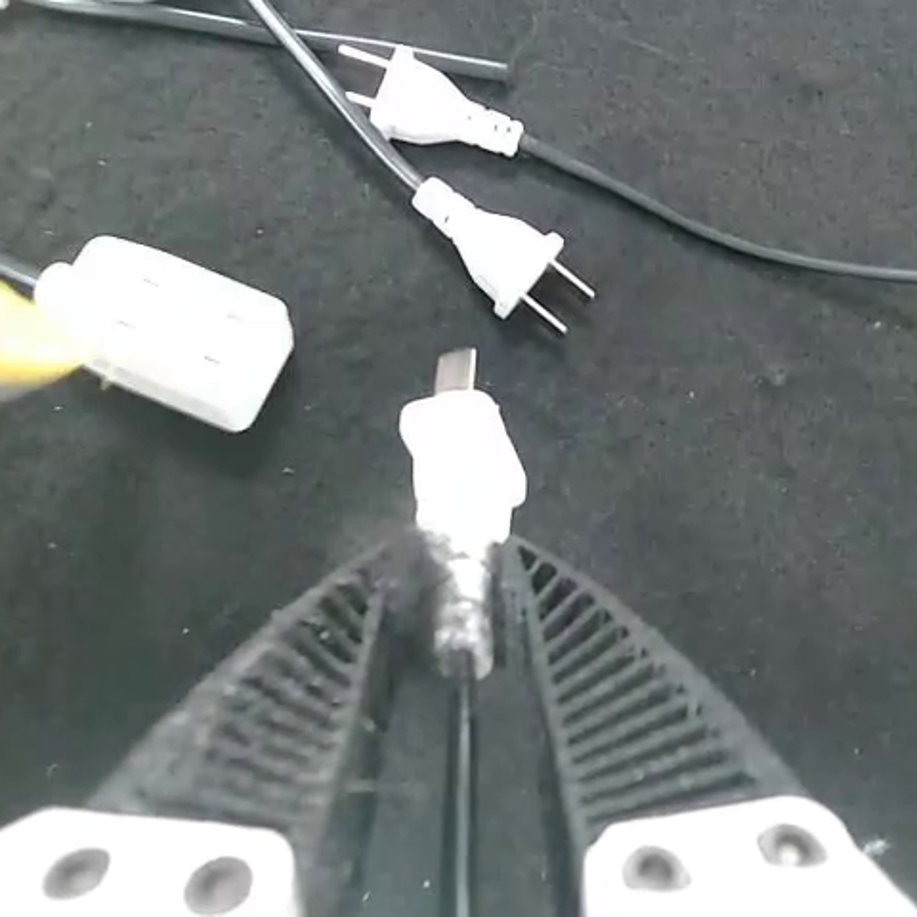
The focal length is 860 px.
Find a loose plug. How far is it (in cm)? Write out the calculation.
Location: (495, 245)
Edge pixels: (470, 275), (532, 227)
Size in pixels = sqrt((532 - 470)**2 + (275 - 227)**2) = 78 px
Physical size ~ 2.0 cm
Depth = focal length * physical size / size in pixels = 860 * 2.0 / 78 = 22.1 cm
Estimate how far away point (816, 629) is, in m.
0.22
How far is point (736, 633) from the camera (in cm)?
21.8
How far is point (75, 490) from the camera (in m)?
0.20
